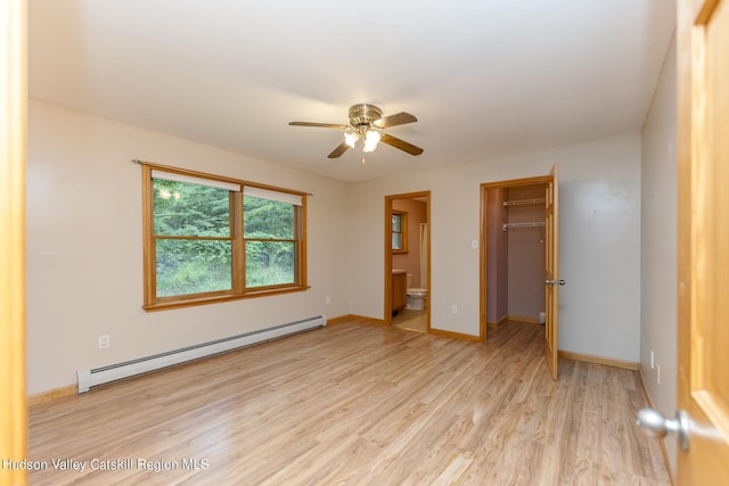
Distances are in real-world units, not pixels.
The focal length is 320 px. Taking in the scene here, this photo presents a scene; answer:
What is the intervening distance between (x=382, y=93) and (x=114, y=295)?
9.36ft

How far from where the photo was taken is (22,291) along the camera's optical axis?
0.45 m

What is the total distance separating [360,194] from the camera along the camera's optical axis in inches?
207

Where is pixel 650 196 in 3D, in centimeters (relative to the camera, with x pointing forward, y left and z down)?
(252, -227, -37)

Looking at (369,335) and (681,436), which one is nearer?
(681,436)

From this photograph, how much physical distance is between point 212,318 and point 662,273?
3931 mm

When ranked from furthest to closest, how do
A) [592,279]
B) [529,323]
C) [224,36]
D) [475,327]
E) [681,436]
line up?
[529,323] → [475,327] → [592,279] → [224,36] → [681,436]

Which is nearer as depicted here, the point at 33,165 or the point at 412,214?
the point at 33,165

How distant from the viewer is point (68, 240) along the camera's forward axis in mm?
2580

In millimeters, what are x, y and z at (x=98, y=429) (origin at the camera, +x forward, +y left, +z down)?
(2096, 1749, 1229)

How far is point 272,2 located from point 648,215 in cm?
310

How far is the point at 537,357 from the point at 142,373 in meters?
3.94

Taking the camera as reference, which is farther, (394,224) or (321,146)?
(394,224)

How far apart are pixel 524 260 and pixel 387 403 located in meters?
3.82

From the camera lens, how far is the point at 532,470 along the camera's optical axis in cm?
174

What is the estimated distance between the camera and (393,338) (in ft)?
13.9

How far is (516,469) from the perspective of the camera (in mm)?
1749

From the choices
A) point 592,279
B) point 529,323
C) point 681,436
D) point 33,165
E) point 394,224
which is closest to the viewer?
point 681,436

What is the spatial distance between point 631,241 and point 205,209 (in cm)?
440

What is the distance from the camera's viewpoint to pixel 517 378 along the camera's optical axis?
2926 mm

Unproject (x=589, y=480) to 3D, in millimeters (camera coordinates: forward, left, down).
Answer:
(1662, -1173, 1242)

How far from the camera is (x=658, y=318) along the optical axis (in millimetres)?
2156

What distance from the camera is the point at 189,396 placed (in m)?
2.55
